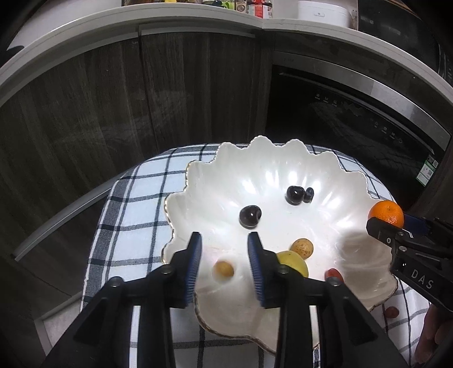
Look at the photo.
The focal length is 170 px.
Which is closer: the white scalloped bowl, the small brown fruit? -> It's the small brown fruit.
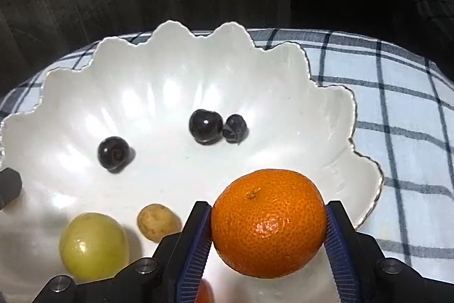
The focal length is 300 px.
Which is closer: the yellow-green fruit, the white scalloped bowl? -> It's the yellow-green fruit.
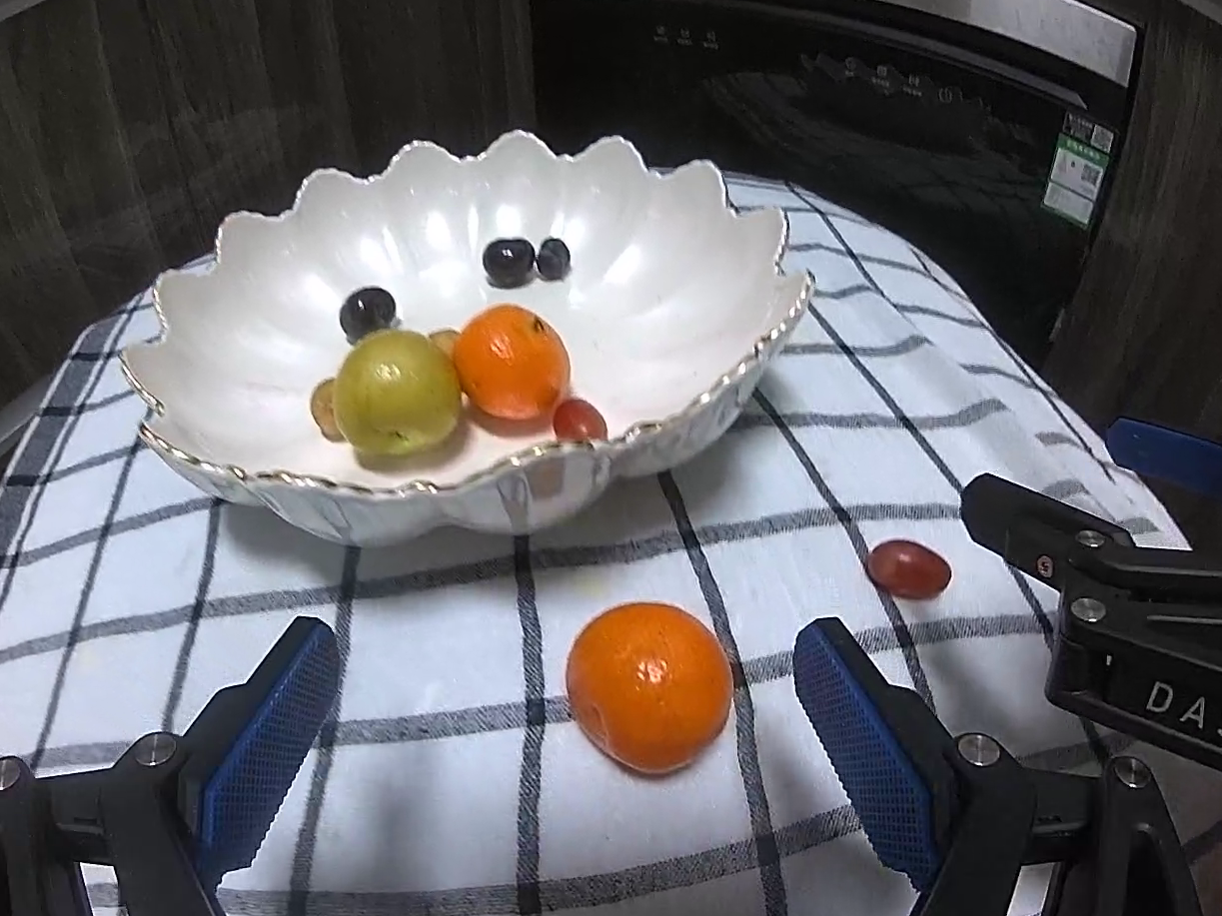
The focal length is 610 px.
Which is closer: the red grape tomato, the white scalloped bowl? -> It's the red grape tomato.
